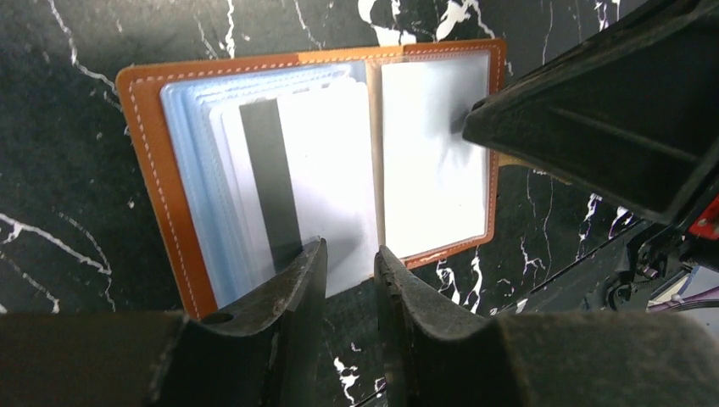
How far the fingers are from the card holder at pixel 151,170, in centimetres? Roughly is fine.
Distance is 8 cm.

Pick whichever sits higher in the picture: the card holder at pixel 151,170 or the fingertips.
The card holder at pixel 151,170 is higher in the picture.

